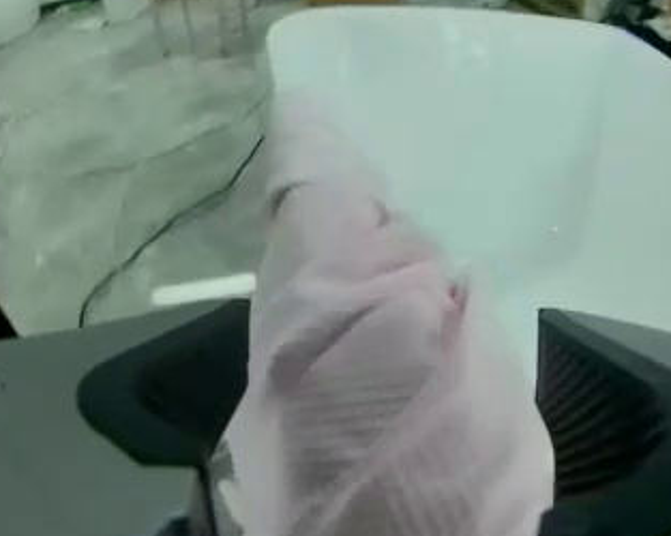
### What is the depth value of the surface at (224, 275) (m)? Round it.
0.75m

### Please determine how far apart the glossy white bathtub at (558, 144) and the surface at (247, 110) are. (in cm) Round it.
99cm

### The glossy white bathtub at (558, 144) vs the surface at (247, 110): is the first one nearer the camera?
yep

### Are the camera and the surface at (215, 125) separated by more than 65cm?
yep

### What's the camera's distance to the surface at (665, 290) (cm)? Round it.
43cm

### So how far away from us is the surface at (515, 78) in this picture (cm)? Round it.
40cm

